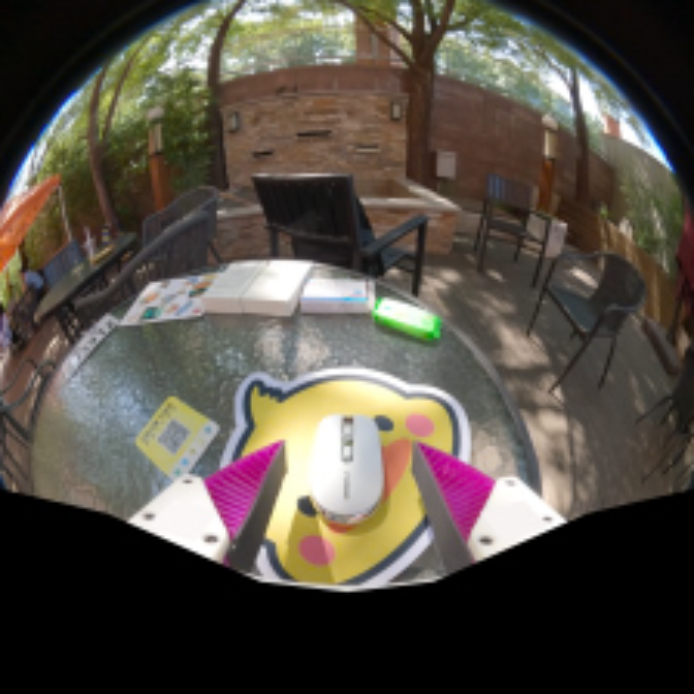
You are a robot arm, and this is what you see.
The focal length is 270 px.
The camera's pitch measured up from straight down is 47°.
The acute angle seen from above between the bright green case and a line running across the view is 30°.
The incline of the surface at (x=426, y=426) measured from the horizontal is 1°.
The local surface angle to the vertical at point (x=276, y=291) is 87°.
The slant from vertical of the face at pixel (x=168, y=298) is 89°.
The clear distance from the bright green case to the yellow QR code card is 23.4 centimetres.
